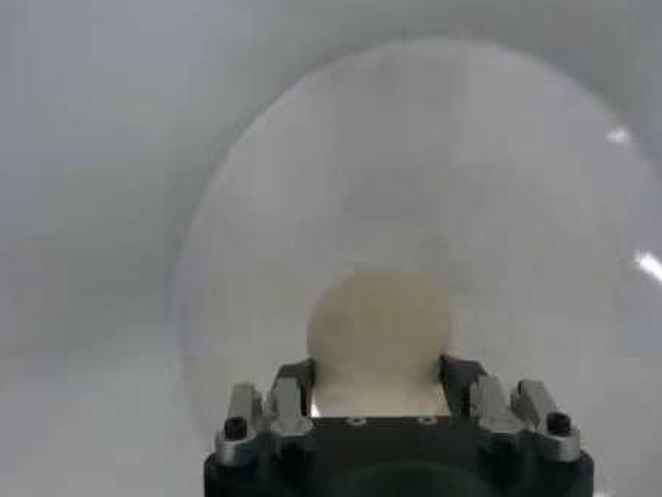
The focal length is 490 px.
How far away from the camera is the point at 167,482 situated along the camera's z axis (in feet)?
0.918

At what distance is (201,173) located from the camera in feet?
0.916

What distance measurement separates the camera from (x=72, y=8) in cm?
26.7

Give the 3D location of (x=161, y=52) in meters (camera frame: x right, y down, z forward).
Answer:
(-0.092, -0.107, 0.274)

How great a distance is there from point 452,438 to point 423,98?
193mm

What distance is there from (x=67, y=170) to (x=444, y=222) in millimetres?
213

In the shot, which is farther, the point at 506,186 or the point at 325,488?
the point at 506,186

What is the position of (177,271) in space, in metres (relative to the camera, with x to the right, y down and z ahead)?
(-0.085, 0.013, 0.278)

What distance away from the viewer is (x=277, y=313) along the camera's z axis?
0.281 m

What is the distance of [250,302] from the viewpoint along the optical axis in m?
0.275

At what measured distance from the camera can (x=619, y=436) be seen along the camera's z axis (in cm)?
30.5

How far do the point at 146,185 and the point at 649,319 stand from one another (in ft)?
1.047

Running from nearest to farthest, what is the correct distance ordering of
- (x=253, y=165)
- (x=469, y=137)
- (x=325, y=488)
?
(x=325, y=488), (x=253, y=165), (x=469, y=137)

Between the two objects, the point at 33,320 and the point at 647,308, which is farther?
the point at 647,308

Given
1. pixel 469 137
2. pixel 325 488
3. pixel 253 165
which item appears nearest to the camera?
pixel 325 488

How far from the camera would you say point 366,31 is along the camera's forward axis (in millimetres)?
291

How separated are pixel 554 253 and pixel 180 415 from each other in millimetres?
247

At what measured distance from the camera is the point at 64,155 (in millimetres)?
268

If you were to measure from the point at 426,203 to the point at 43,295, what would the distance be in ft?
0.718

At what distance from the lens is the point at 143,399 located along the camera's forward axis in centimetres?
27.7

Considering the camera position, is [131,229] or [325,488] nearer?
[325,488]

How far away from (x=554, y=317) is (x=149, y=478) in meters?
0.263

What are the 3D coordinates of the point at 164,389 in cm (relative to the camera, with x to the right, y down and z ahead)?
(-9.4, 7.9, 27.9)
